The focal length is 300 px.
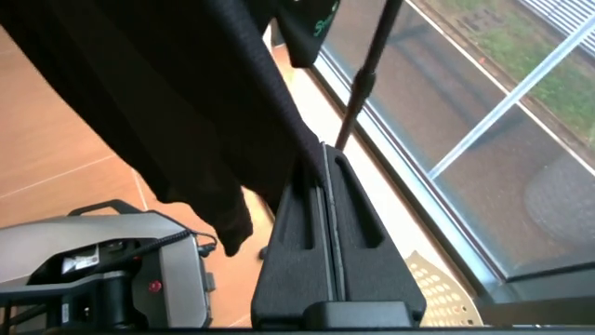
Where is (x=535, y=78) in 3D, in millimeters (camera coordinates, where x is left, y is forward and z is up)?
(-590, 732, 220)

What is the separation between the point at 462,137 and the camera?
1040mm

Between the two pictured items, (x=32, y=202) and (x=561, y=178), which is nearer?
(x=561, y=178)

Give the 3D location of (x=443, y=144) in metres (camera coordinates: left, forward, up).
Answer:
(-0.563, 1.143, 0.089)

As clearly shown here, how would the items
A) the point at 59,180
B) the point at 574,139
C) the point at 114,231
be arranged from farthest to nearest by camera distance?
the point at 59,180 → the point at 114,231 → the point at 574,139

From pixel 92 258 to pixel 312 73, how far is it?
122.3 cm

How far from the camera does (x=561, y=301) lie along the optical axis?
2.395 ft

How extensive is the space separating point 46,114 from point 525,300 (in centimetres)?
189.0

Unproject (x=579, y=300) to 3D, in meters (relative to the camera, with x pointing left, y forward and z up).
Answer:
(-0.649, 0.683, -0.303)

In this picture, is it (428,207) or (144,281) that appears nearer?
(144,281)

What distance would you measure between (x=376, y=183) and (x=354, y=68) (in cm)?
58.4

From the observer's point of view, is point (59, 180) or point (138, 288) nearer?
point (138, 288)

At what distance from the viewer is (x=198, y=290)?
813 millimetres

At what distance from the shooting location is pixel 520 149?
0.840 meters

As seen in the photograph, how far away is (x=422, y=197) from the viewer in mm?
1215

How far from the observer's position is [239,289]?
106.8cm

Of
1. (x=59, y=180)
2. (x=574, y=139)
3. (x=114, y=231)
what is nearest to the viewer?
(x=574, y=139)

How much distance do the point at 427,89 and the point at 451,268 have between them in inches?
26.66

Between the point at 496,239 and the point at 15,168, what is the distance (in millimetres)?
1847

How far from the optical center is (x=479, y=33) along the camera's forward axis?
2.616ft

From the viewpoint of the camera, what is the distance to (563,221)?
0.811 metres

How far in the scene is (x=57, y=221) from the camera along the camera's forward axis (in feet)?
2.801

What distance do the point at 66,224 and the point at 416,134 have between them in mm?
1266
